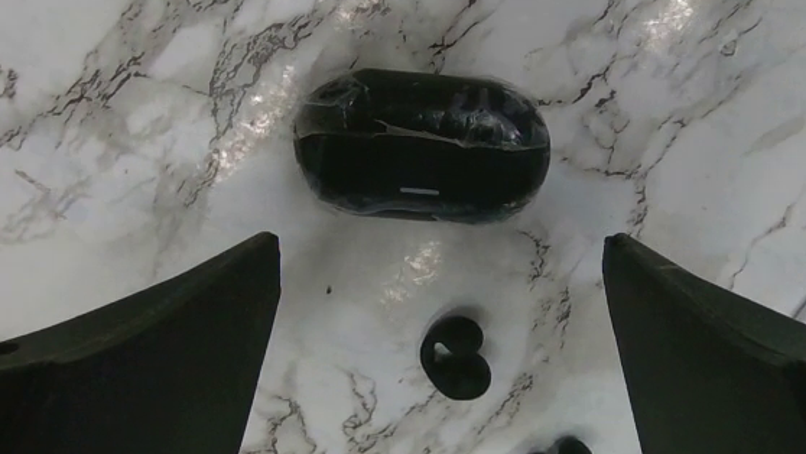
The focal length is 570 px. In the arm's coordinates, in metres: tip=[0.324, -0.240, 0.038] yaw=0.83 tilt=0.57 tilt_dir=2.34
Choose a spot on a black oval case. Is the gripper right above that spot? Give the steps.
Black oval case: at (422, 145)
Where the gripper would land: (442, 212)
Error right in the image ≈ -0.004 m
Error up in the image ≈ 0.029 m
Image right, in the arm's axes = (cos(yaw), sin(yaw)) = (cos(0.83), sin(0.83)) = (0.675, 0.738)
Image up, in the arm's axes = (-sin(yaw), cos(yaw)) = (-0.738, 0.675)
Move = error right × image right + error up × image up = -0.004 × (0.675, 0.738) + 0.029 × (-0.738, 0.675) = (-0.024, 0.017) m
Target = tip + move = (0.324, -0.240) + (-0.024, 0.017) = (0.300, -0.223) m
Distance to move = √((-0.024)² + 0.017²) = 0.029 m
Lined up (within 0.02 m)? 0.029 ≥ 0.02, so no
